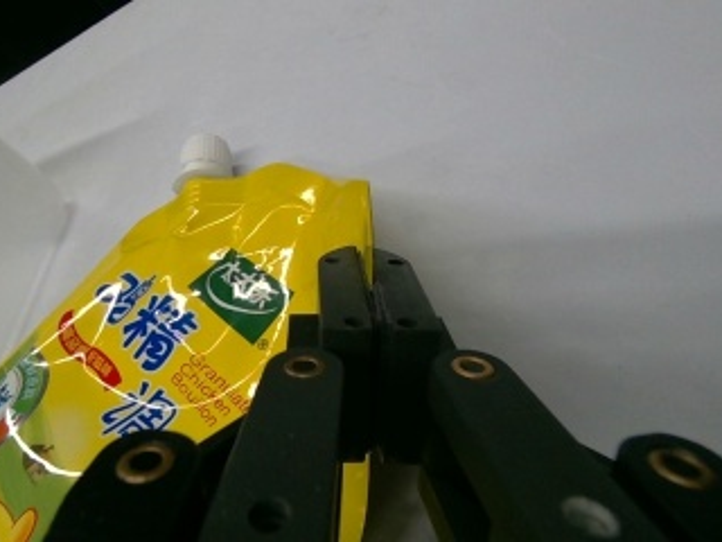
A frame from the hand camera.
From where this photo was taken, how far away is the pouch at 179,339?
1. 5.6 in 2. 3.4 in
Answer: 1. 5.6 in
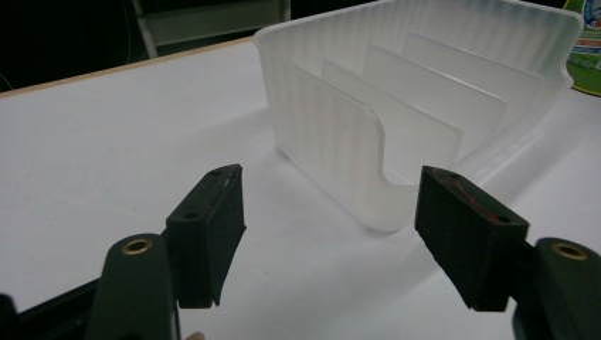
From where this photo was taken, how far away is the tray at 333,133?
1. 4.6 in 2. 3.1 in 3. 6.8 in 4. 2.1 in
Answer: 3. 6.8 in
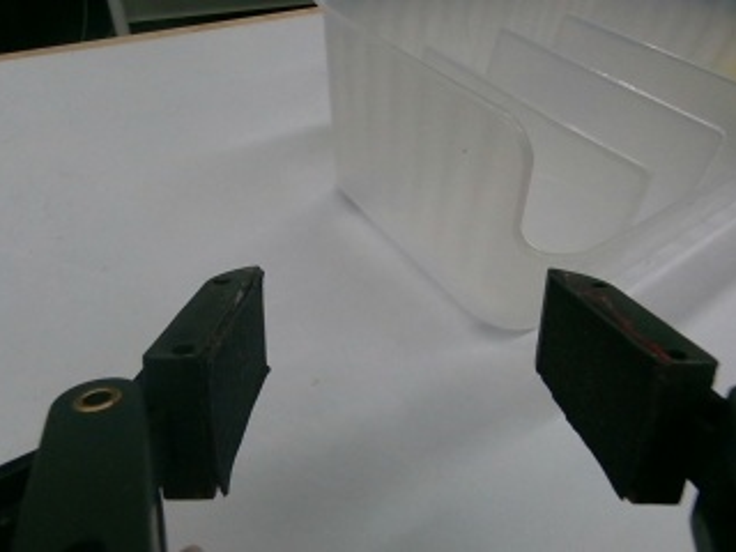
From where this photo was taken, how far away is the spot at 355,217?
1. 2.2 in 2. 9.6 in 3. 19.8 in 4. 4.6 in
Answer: 2. 9.6 in
